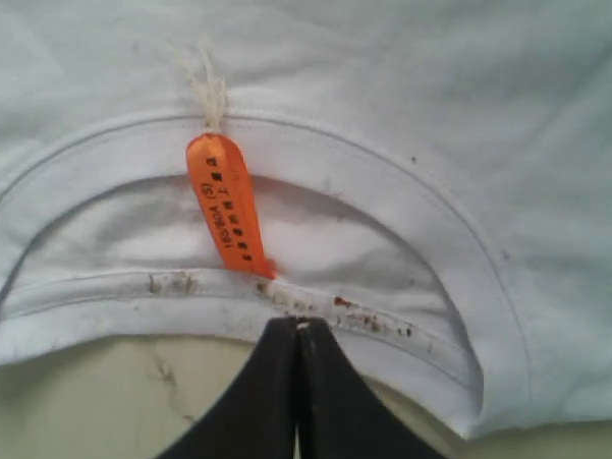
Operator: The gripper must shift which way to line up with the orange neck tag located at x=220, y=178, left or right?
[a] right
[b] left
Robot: b
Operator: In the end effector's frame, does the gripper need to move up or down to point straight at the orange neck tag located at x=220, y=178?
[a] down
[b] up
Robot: b
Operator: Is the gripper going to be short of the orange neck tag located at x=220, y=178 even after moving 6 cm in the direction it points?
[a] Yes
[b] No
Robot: b
